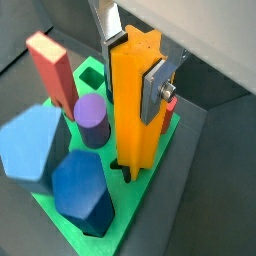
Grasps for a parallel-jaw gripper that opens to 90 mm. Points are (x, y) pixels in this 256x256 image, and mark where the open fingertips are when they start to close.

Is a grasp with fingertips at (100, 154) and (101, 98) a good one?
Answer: Yes

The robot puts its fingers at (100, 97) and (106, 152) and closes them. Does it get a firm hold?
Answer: Yes

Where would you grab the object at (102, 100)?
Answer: [[72, 149], [106, 99]]

